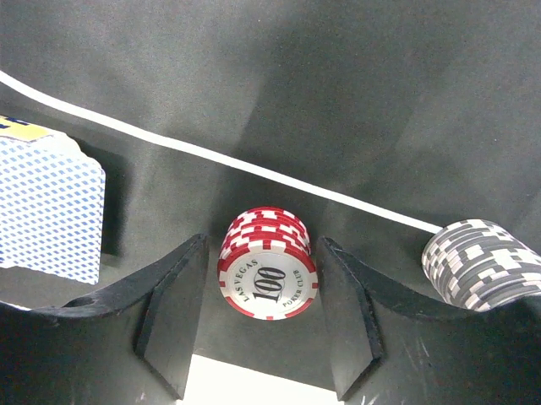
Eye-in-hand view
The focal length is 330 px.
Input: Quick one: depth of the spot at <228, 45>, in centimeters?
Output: 12.0 centimeters.
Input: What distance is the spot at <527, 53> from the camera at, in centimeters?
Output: 11.6 centimeters.
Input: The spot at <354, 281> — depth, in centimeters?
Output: 9.2 centimeters.
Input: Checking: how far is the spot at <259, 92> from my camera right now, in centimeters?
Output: 12.7 centimeters.
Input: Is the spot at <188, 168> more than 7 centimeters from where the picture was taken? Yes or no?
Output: Yes.
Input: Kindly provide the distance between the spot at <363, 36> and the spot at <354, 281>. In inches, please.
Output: 3.3 inches.
